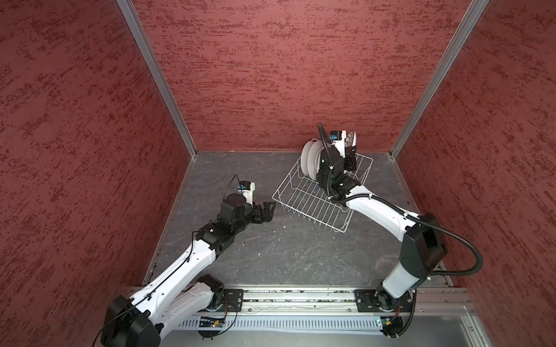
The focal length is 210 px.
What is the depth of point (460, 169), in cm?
81.2
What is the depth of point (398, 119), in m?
1.119
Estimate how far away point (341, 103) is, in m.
1.031
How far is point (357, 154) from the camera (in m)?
1.092
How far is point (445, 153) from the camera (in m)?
0.892
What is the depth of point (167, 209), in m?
1.016
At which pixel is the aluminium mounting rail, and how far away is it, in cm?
(430, 300), 77.4 cm
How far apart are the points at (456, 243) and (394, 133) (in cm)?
62.3
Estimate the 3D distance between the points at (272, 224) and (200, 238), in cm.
44.2
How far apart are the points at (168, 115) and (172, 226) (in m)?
0.534
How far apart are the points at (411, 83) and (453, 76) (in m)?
0.151
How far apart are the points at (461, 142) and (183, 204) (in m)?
1.236
